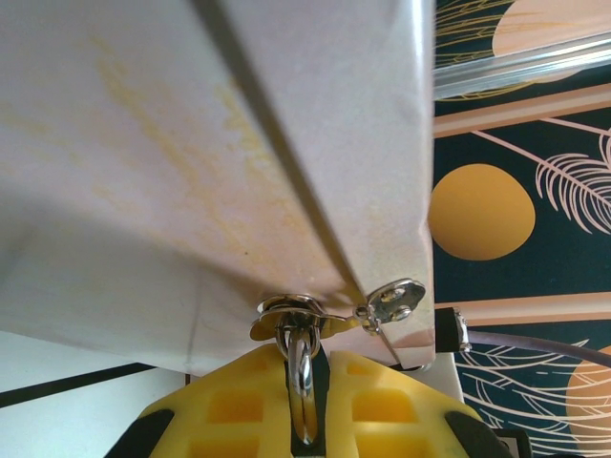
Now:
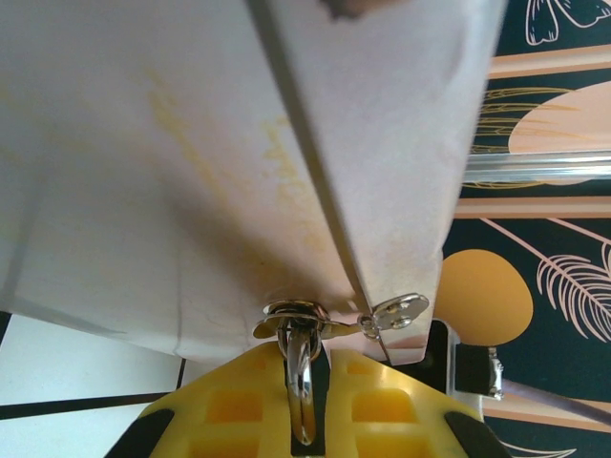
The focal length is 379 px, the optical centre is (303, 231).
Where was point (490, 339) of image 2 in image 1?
[494, 252]
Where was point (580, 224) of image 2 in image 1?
[575, 120]
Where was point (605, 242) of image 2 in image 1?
[602, 134]
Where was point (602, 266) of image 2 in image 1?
[601, 159]
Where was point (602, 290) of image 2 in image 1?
[603, 183]
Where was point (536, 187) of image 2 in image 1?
[525, 88]
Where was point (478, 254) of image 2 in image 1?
[474, 168]
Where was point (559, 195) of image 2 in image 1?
[551, 92]
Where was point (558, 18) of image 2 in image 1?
out of view
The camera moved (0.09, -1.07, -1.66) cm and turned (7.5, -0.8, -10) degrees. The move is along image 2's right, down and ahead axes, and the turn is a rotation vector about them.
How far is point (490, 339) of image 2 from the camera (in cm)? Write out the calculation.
Match in image 1: (494, 252)
Lens distortion: small
Corrected for the turn = (494, 252) rotated by (-7.5, 0.8, 10) degrees = (494, 337)
Disparity in x = 494 - 490 = 4 px, too small to triangulate
Depth ≈ 65.2 cm
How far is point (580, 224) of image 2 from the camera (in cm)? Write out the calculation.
Match in image 1: (575, 120)
Lens distortion: small
Corrected for the turn = (575, 120) rotated by (-7.5, 0.8, 10) degrees = (588, 219)
Disparity in x = 588 - 580 = 8 px, too small to triangulate
Depth ≈ 67.5 cm
